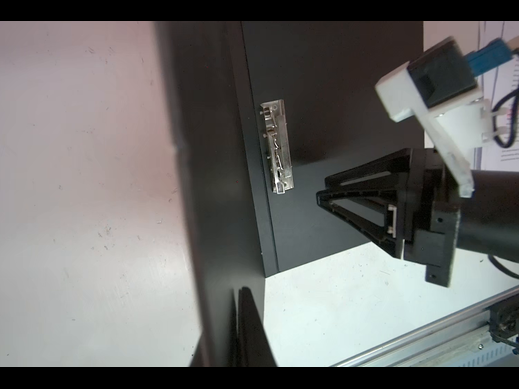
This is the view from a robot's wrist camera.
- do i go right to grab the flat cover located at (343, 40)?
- yes
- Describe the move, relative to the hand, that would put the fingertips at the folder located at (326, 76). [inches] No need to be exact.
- 5 inches right, then 2 inches up, then 9 inches forward
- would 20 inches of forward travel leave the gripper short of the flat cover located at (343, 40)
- no
